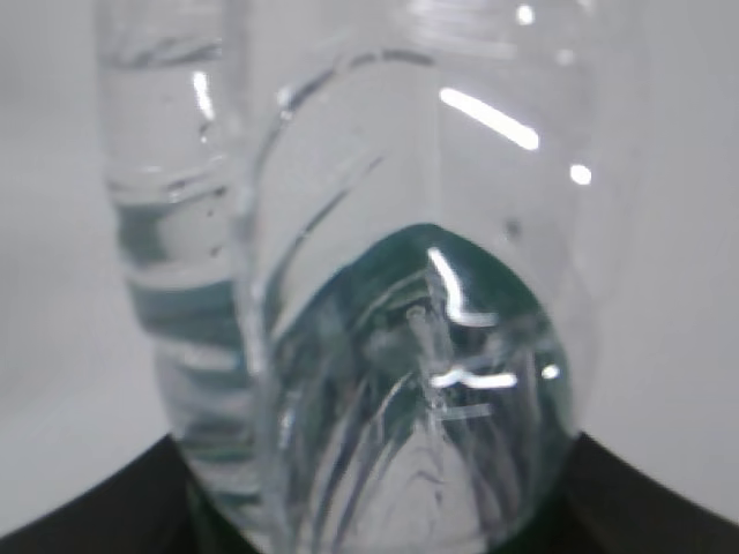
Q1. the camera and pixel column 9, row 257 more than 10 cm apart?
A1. yep

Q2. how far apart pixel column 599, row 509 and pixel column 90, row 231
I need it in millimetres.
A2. approximately 248 mm

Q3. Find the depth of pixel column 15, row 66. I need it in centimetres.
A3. approximately 21.1 cm

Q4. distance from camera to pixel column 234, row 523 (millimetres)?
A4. approximately 88 mm

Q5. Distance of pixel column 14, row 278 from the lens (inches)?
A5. approximately 8.6 in

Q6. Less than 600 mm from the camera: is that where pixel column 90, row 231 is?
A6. yep

